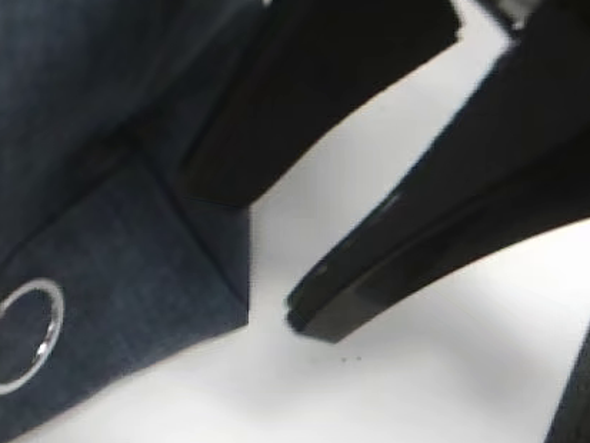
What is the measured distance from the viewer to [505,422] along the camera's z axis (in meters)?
0.221

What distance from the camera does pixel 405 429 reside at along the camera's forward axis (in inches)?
8.84

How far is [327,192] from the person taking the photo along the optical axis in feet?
0.857

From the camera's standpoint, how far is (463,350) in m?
0.232

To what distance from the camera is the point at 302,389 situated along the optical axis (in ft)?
0.764

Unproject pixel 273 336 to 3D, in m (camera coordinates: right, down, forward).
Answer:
(-0.007, 0.040, 0.241)

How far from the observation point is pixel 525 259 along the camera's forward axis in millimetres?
242

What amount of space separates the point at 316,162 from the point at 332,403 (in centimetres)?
9.1

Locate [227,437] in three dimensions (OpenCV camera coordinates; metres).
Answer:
(-0.022, 0.070, 0.229)

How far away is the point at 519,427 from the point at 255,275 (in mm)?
103

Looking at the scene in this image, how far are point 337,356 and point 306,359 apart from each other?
1.1 cm

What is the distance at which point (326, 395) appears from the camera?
0.231 m

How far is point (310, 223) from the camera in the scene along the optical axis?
256 millimetres

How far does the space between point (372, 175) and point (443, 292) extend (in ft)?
0.172

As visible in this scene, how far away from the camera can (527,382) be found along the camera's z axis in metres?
0.225

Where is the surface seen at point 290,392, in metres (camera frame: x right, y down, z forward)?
(-0.001, 0.057, 0.233)

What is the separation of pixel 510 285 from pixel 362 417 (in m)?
0.068
